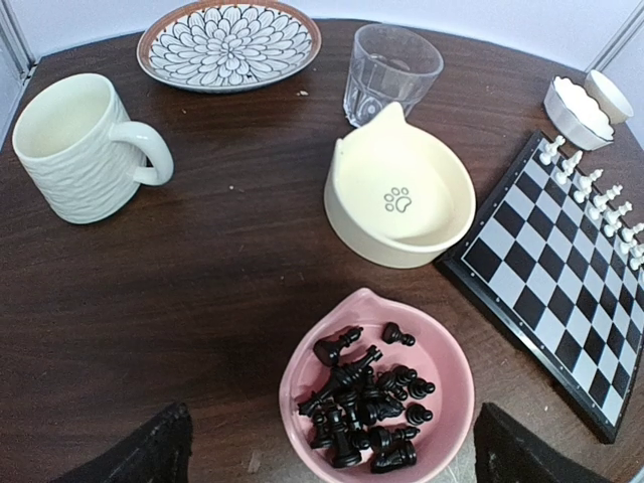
Input: With a tolerance of 50 mm, is the gripper pointed at the pink bowl near [437, 356]? Return a boolean.
Output: false
Input: Hey, is the black pawn near [392, 334] within 65 mm of your fingertips right now? Return a boolean.
Output: false
Input: Right or left: which way to slide the gripper toward the cream flowered bowl near [215, 45]?
Output: left
Input: What's the along-axis gap between the gripper tips and the cream flowered bowl near [215, 45]? Roughly is fine.
Output: around 345 mm
Input: Compute the distance along the gripper's forward axis from the finger tips to the pink bowl near [437, 356]. Roughly is fine.
Output: around 118 mm
